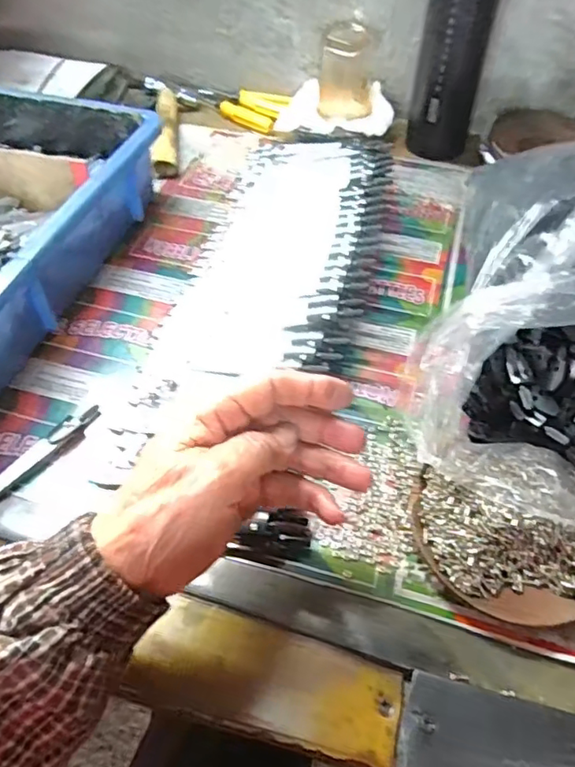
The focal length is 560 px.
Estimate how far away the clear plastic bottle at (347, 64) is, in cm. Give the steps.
Endpoints: (345, 20), (345, 120)
True size ≈ 10.4 cm
Apparent size = 120 - 20 = 100 px
Distance = focal length * true size / apparent size = 560 * 10.4 / 100 = 58.2 cm
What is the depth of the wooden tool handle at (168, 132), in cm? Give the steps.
Endpoints: (165, 87), (164, 178)
True size ≈ 9.9 cm
Apparent size = sqrt((165 - 164)^2 + (178 - 87)^2) = 91 px
Distance = focal length * true size / apparent size = 560 * 9.9 / 91 = 60.9 cm
